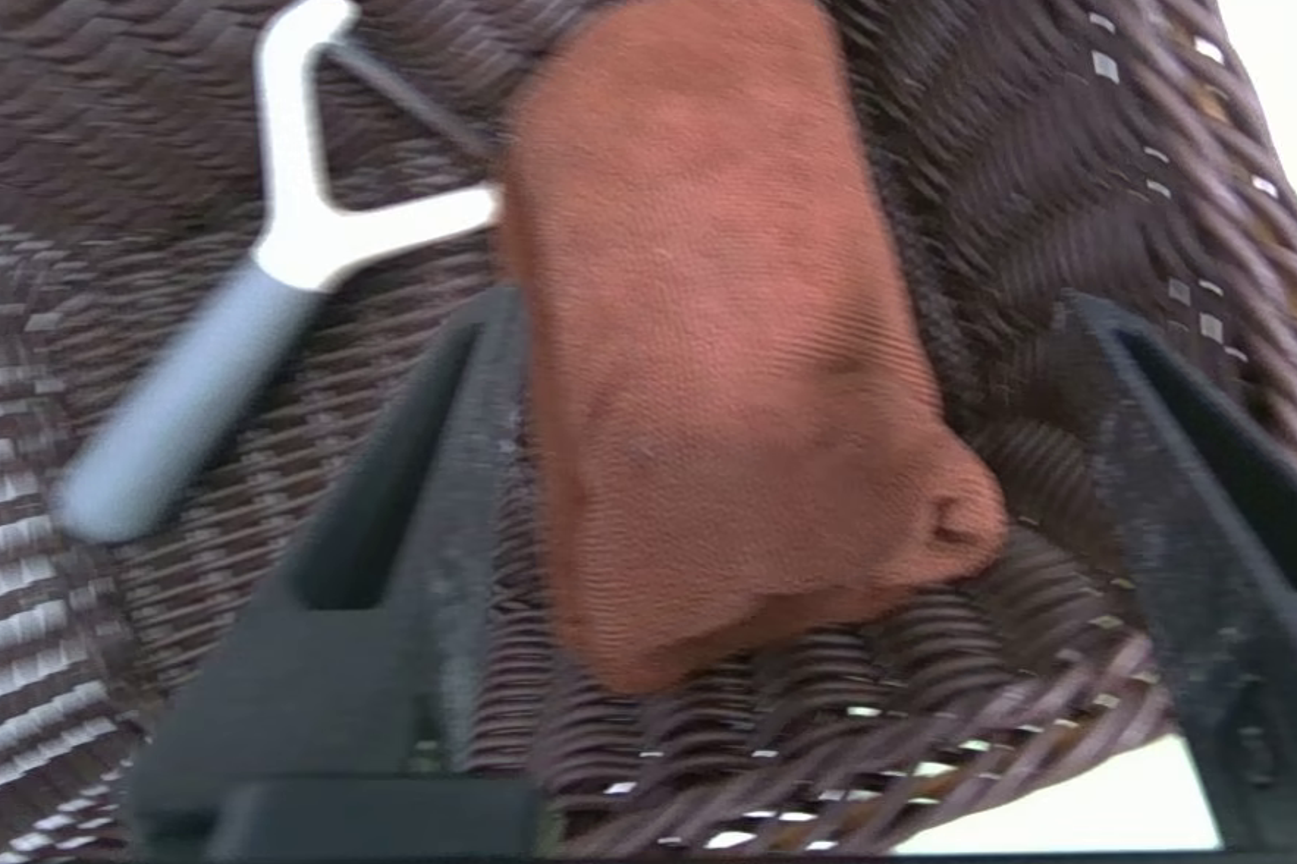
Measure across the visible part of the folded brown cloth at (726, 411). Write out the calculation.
True span ≈ 12.9 cm
Edges: (590, 17), (802, 630)
Apparent span = √((802 - 590)² + (630 - 17)²) = 649 px
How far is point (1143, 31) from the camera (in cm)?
14.8
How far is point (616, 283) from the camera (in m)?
0.171
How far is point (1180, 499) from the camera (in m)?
0.094
